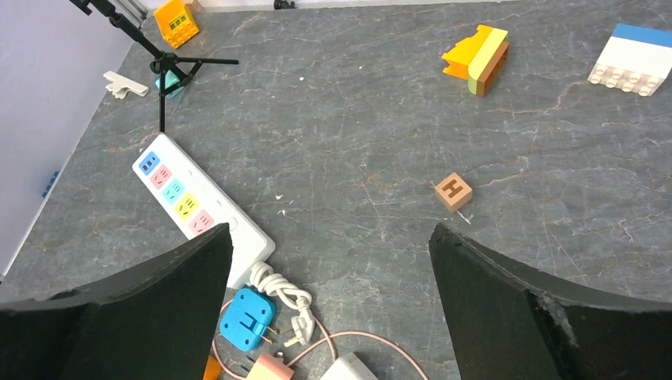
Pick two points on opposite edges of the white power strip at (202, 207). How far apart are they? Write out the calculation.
Actual size ≈ 8.0 cm
Edge pixels: (181, 229), (221, 190)
Size in pixels = sqrt((221 - 181)^2 + (229 - 190)^2) = 56 px
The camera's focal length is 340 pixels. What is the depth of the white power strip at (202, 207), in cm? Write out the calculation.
Distance = focal length * actual size / size in pixels = 340 * 8.0 / 56 = 48.6 cm
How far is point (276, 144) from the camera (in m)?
0.52
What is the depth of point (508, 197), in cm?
38.8
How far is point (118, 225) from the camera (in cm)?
57.3
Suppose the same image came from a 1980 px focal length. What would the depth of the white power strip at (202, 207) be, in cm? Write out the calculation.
Distance = focal length * actual size / size in pixels = 1980 * 8.0 / 56 = 282.9 cm
